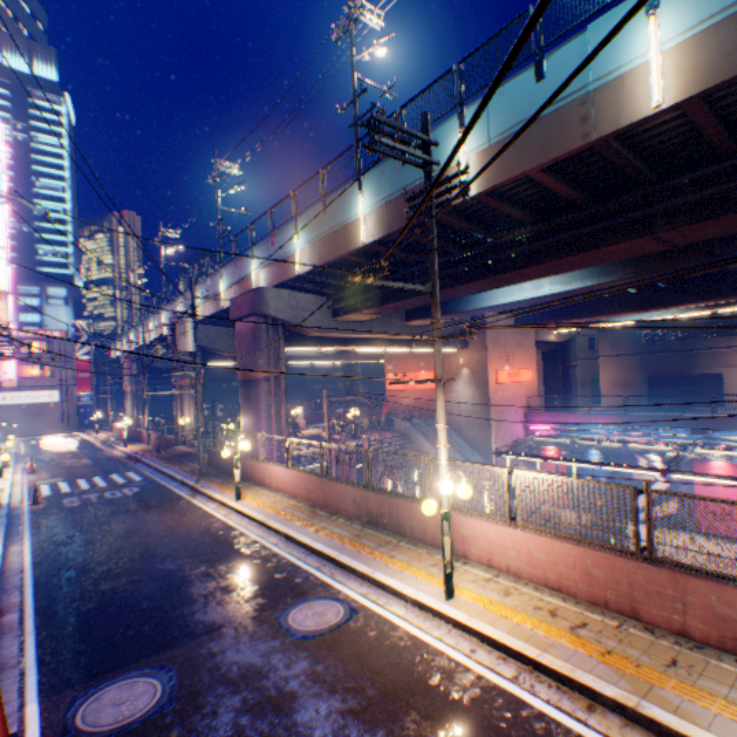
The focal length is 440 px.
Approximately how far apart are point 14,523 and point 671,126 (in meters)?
23.2

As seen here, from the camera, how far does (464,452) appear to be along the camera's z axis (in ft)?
110

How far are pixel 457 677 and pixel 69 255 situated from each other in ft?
319

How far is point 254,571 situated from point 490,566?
219 inches

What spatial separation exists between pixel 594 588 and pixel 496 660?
7.57 feet

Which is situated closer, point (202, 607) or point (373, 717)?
point (373, 717)

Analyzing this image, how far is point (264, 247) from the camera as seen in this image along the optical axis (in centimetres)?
2361

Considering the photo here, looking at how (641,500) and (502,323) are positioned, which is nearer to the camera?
(641,500)

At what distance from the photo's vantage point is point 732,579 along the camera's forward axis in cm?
584

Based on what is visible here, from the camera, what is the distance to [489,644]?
6.92 metres

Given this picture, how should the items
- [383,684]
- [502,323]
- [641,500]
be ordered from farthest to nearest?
1. [502,323]
2. [641,500]
3. [383,684]

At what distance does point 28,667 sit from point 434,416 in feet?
103

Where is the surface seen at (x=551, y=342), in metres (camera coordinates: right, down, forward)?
(17.18, -2.44, 40.06)

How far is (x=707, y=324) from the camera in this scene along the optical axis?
42.0 m

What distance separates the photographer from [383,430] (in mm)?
35703

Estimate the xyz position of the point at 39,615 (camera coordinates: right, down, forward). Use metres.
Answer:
(-6.66, 5.04, 9.29)

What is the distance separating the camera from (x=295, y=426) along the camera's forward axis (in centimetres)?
2899

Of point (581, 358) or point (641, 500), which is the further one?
point (581, 358)

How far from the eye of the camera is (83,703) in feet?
21.3

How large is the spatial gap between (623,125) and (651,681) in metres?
10.1

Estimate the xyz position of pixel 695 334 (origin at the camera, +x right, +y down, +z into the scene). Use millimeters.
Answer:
(33480, -3515, 42883)

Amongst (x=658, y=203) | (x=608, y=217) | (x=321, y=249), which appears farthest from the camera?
(x=321, y=249)

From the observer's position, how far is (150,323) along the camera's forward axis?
149ft
